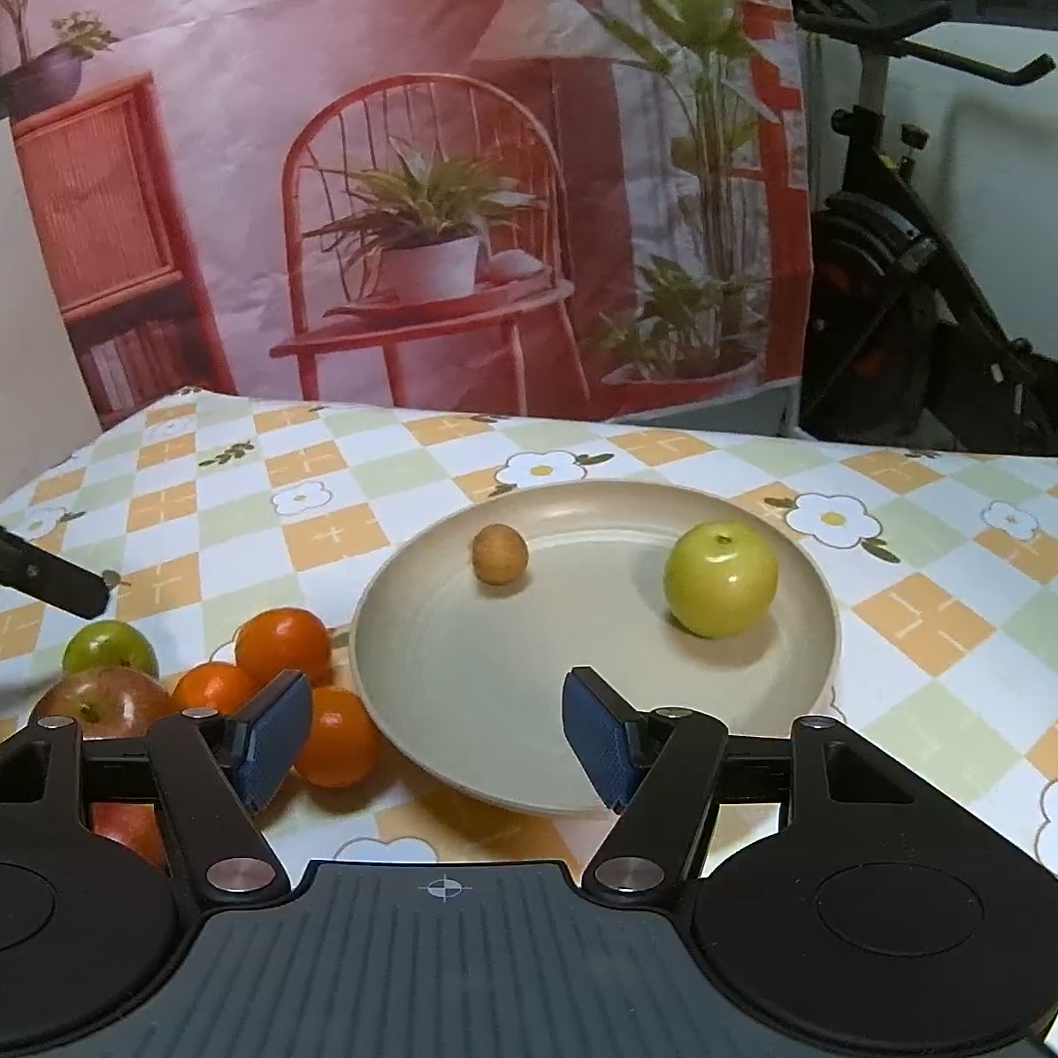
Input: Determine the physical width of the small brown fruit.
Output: 2.6 centimeters
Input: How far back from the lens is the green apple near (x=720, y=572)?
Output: 23.7 centimeters
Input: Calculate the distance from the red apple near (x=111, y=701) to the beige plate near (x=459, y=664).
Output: 14.1 centimeters
